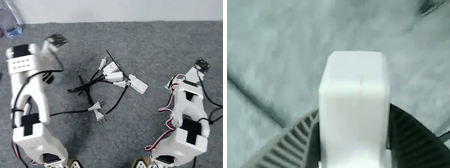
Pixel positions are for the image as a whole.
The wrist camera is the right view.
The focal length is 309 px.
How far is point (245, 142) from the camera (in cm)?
24.2
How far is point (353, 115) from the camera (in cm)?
10.2
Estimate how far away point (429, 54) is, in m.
0.207
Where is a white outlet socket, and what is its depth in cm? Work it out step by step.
Location: (354, 93)
Opposite edges: (319, 127), (387, 127)
Size in the image = 387 − 319 = 68 px
Actual size ≈ 2.3 cm
Depth = focal length × actual size ÷ size in the image = 309 × 2.3 ÷ 68 = 10.5 cm
